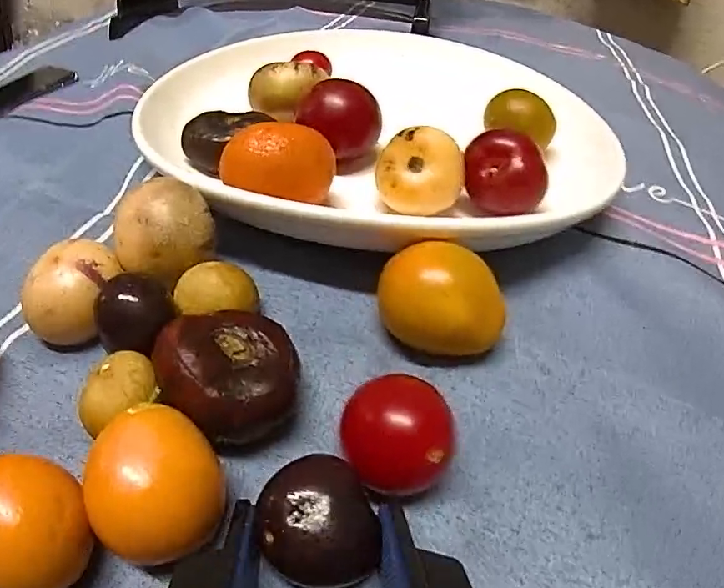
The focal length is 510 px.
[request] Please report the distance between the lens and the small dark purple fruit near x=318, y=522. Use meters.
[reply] 0.101 meters.
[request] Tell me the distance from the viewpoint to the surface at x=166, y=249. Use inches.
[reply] 6.4 inches.
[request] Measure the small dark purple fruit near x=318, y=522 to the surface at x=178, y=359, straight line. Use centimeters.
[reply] 5.8 centimeters.
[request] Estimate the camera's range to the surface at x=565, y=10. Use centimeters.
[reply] 97.6 centimeters.
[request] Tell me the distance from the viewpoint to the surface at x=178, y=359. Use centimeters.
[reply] 13.0 centimeters.
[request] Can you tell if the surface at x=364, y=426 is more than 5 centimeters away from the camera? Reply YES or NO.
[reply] YES.
